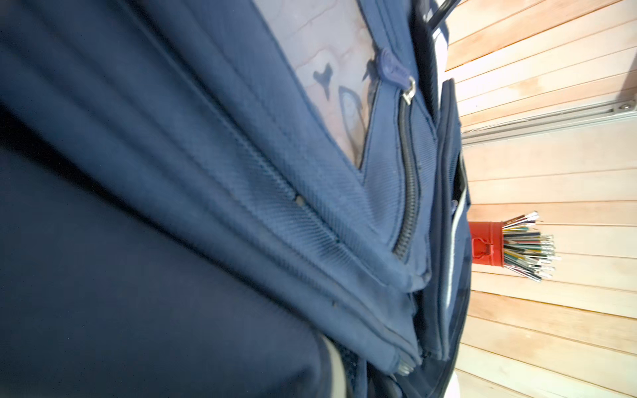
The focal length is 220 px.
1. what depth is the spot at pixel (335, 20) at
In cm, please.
about 9.2 centimetres
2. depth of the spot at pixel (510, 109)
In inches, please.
about 24.5 inches
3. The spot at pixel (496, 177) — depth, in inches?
about 26.4 inches
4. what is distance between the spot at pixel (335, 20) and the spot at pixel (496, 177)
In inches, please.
about 31.3 inches
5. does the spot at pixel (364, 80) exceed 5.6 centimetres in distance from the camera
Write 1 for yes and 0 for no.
1
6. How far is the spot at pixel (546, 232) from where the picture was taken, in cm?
about 57.7 centimetres
